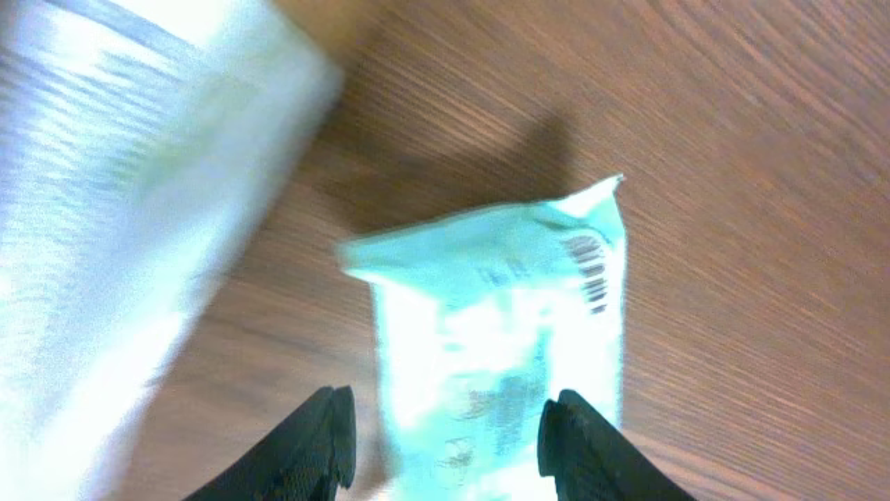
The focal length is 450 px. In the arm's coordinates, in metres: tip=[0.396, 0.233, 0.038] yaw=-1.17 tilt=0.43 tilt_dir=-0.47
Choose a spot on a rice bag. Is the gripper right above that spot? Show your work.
Rice bag: pixel (495, 280)
Spot straight below the gripper: (390, 340)
Offset right in the picture ≈ 0.016 m
Offset up in the picture ≈ 0.026 m
Picture right, in the arm's axes = (cos(yaw), sin(yaw)) = (cos(-1.17), sin(-1.17)) = (0.390, -0.921)
Picture up, in the arm's axes = (-sin(yaw), cos(yaw)) = (0.921, 0.390)
Move = offset right × picture right + offset up × picture up = 0.016 × (0.390, -0.921) + 0.026 × (0.921, 0.390) = (0.030, -0.005) m
New position = tip + move = (0.396, 0.233) + (0.030, -0.005) = (0.426, 0.228) m
Distance to move = √(0.030² + (-0.005)²) = 0.030 m
Lined up (within 0.02 m)? 0.030 ≥ 0.02, so no
